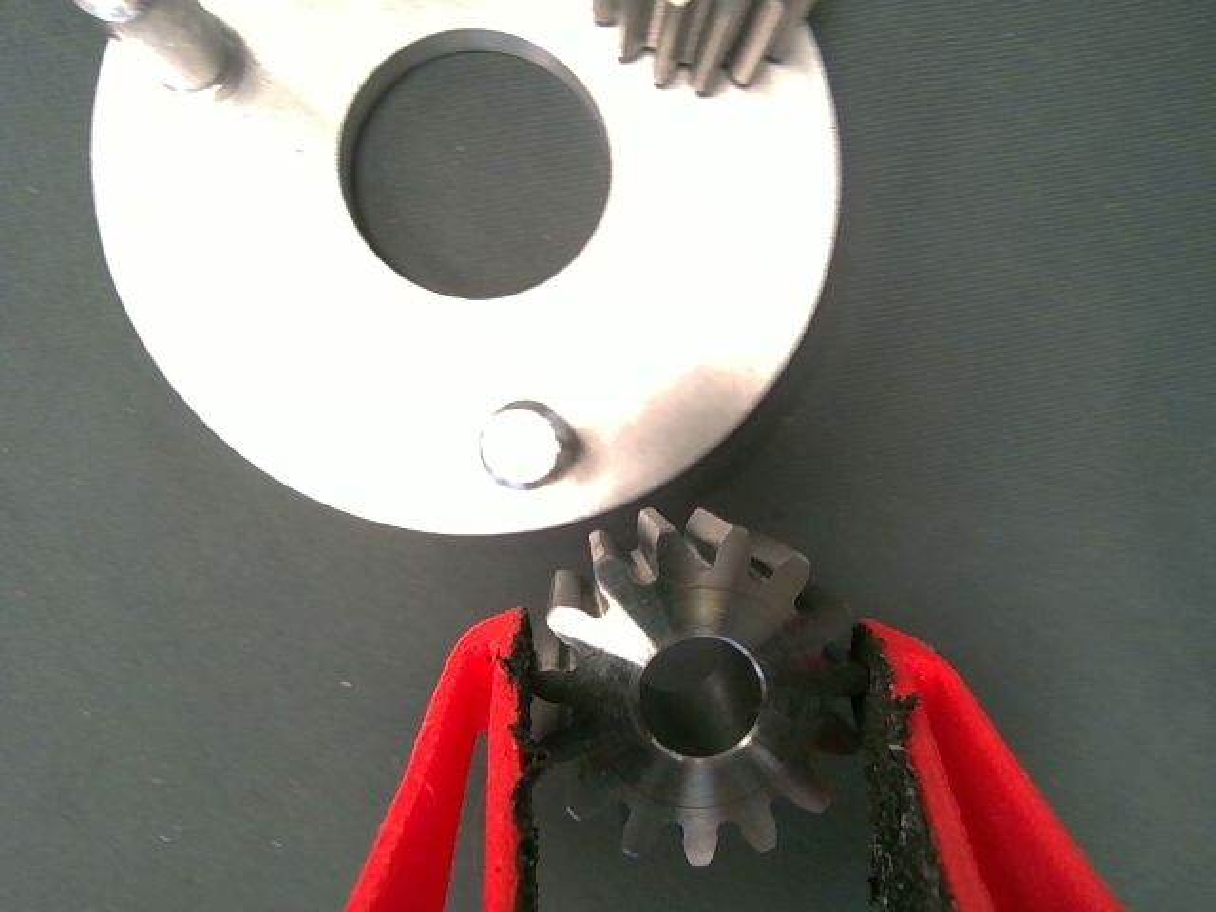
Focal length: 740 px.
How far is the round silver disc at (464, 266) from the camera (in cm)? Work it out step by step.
Real size ≈ 13.0 cm
Opposite edges: (111, 266), (825, 266)
Size in the image = 825 - 111 = 714 px
Depth = focal length × real size / size in the image = 740 × 13.0 / 714 = 13.5 cm
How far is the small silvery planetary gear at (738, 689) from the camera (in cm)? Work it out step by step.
Real size ≈ 3.7 cm
Opposite edges: (537, 683), (849, 693)
Size in the image = √((849 - 537)² + (693 - 683)²) = 312 px
Depth = focal length × real size / size in the image = 740 × 3.7 / 312 = 8.8 cm
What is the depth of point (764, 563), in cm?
9.3
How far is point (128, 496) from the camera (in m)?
0.136
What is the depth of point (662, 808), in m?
0.086
